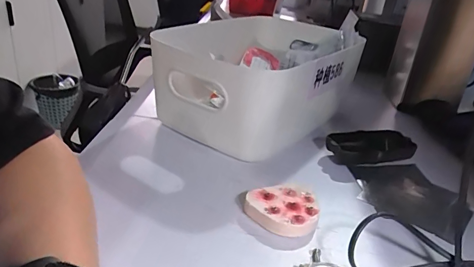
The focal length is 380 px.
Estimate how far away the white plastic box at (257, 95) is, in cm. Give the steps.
Endpoints: (150, 46), (365, 46)
True size: about 31.2 cm
Size in the image = 365 - 150 = 215 px
Depth = focal length * true size / size in the image = 380 * 31.2 / 215 = 55.1 cm
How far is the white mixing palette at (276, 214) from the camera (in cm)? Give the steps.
Endpoints: (243, 211), (319, 211)
True size: about 7.3 cm
Size in the image = 319 - 243 = 76 px
Depth = focal length * true size / size in the image = 380 * 7.3 / 76 = 36.5 cm
